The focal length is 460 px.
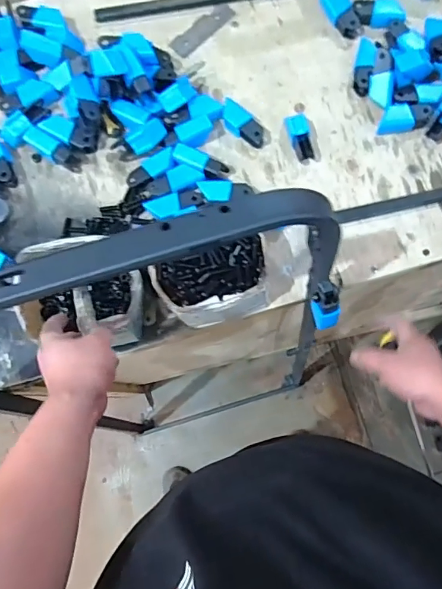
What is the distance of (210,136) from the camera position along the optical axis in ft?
2.53

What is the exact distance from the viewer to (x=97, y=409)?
1.602ft

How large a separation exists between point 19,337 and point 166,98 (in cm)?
42.5

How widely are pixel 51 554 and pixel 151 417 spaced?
3.334 ft

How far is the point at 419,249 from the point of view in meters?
0.69

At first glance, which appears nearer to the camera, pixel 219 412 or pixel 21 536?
pixel 21 536

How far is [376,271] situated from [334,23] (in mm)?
438

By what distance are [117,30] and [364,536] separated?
857 millimetres

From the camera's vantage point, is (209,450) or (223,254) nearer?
(223,254)

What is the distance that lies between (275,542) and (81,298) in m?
0.46

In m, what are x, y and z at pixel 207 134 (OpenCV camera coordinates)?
(-0.018, -0.242, 0.743)

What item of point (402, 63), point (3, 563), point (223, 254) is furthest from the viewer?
point (402, 63)

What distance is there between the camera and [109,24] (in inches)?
33.29

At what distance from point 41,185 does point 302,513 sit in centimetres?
66.5

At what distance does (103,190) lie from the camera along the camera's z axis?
0.77m

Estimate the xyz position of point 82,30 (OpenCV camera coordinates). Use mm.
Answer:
(-223, -431, 836)

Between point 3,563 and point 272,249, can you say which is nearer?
point 3,563

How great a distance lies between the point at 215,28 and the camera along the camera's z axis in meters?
0.83

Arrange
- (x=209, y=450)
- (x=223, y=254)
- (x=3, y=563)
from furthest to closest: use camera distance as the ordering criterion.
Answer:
(x=209, y=450) > (x=223, y=254) > (x=3, y=563)

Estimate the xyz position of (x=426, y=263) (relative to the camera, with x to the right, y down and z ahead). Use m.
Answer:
(0.316, -0.046, 0.693)

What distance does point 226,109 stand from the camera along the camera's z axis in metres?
0.76

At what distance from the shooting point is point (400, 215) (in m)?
0.71

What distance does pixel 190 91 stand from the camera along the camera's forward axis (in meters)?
0.77
